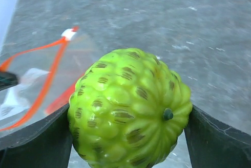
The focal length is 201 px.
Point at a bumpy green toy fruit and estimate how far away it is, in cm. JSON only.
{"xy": [129, 110], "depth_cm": 9.6}
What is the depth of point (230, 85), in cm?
36.8
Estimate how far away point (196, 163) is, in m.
0.119
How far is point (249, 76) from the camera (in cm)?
35.8
